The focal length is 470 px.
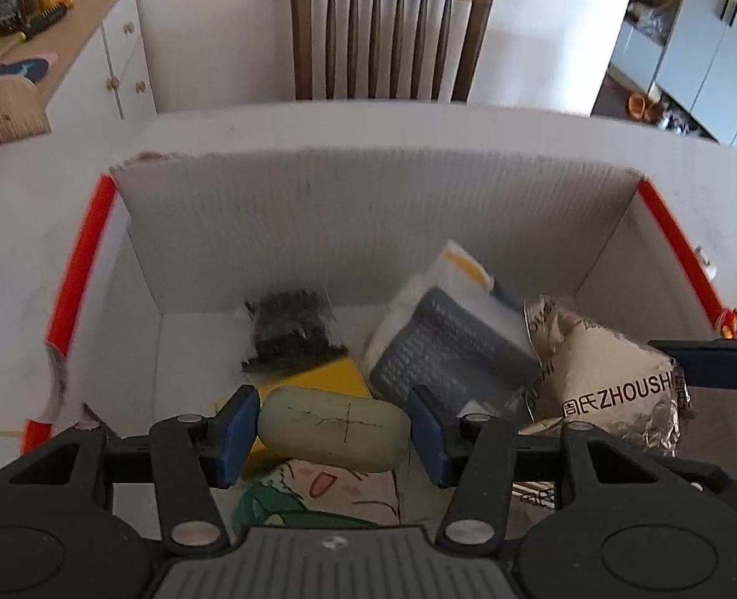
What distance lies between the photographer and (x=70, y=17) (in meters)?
0.534

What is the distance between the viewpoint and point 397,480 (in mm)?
220

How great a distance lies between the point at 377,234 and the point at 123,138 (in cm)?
28.6

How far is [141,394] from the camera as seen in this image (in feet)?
0.694

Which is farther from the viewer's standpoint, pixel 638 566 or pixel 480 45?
pixel 480 45

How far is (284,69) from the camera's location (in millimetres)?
1006

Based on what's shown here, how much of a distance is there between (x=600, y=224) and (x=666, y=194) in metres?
0.249

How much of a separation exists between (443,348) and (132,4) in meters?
0.927

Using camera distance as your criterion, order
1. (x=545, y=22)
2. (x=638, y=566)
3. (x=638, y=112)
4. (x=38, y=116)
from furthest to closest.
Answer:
(x=638, y=112)
(x=545, y=22)
(x=38, y=116)
(x=638, y=566)

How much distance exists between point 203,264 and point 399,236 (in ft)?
0.342

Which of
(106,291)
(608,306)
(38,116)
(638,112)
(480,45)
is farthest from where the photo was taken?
(638,112)

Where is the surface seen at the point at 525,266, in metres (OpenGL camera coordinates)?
(0.095, 0.019, -0.271)

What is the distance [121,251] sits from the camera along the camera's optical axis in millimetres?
195

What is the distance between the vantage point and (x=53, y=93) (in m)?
0.396

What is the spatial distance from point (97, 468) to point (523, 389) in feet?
0.565

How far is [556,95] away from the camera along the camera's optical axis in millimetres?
1237

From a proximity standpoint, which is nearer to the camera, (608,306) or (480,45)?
(608,306)

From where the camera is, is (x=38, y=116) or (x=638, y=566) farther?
(x=38, y=116)

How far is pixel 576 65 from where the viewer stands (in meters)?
1.159

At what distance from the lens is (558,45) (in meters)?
1.093

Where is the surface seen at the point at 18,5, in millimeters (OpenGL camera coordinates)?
(-564, 481, -487)

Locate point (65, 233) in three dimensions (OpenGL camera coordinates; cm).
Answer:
(-22.6, 4.9, -29.6)

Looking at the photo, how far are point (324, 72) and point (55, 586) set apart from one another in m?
1.069
